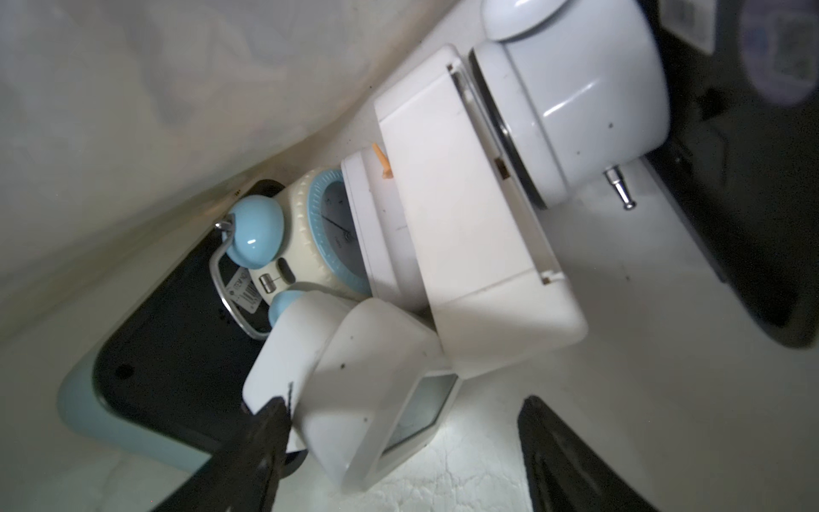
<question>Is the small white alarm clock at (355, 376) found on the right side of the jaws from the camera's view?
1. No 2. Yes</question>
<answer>1</answer>
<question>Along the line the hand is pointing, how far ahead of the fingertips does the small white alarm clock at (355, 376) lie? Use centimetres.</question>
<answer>0.5 centimetres</answer>
